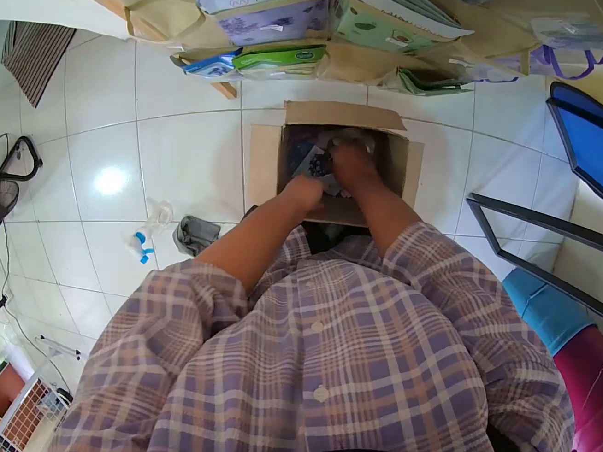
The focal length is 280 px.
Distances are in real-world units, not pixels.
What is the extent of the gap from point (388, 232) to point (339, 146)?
214 mm

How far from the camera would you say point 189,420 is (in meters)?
0.143

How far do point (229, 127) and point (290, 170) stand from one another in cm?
19.8

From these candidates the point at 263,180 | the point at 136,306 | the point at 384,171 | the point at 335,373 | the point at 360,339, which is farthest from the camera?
the point at 384,171

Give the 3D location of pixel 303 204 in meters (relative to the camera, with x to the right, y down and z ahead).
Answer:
(0.003, -0.035, 0.453)

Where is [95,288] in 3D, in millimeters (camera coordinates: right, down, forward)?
(-813, 235, 883)

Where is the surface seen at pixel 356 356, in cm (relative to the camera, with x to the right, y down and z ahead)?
(4.5, 10.1, 20.4)

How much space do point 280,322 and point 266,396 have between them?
0.104m

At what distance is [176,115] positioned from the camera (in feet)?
2.117

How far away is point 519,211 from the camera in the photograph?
0.728 meters

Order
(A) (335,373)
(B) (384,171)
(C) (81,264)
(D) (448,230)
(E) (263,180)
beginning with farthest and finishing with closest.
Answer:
1. (C) (81,264)
2. (D) (448,230)
3. (B) (384,171)
4. (E) (263,180)
5. (A) (335,373)

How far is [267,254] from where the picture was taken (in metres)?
0.407

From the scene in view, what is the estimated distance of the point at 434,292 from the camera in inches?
10.85

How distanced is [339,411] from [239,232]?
265 millimetres

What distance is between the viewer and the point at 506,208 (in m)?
0.722

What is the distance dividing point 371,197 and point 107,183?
0.756 m

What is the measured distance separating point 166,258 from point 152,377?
691mm

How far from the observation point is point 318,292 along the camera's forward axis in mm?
306

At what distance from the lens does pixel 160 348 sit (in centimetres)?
21.3

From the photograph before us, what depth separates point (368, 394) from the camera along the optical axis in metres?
0.179

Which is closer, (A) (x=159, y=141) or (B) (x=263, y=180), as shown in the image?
(B) (x=263, y=180)

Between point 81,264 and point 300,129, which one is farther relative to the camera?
point 81,264

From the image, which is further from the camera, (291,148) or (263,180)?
(291,148)
